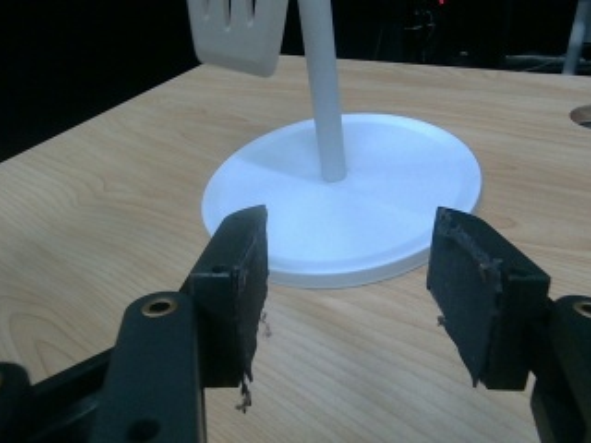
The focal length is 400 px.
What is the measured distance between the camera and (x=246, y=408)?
18.8 cm

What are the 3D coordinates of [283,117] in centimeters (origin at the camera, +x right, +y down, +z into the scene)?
(-1.3, -11.4, 43.9)

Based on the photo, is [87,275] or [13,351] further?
[87,275]

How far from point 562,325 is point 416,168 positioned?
0.818ft

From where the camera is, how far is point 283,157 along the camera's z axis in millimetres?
347

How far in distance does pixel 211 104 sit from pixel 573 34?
4.716ft

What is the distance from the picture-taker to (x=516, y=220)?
0.252 metres

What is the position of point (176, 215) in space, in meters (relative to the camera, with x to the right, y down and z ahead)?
(-0.096, -0.005, 0.330)

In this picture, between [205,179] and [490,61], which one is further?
[490,61]

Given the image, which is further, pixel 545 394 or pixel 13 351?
pixel 13 351

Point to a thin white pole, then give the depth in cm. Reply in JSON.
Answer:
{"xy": [325, 102], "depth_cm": 26.6}

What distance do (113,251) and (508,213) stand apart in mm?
282

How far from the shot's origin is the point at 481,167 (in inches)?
11.95

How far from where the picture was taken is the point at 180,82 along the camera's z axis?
60.4 centimetres

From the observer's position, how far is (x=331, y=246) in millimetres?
251

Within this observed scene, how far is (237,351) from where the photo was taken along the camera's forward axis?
0.077 m

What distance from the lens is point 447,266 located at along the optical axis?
0.299 feet

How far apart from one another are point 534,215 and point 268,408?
7.94 inches
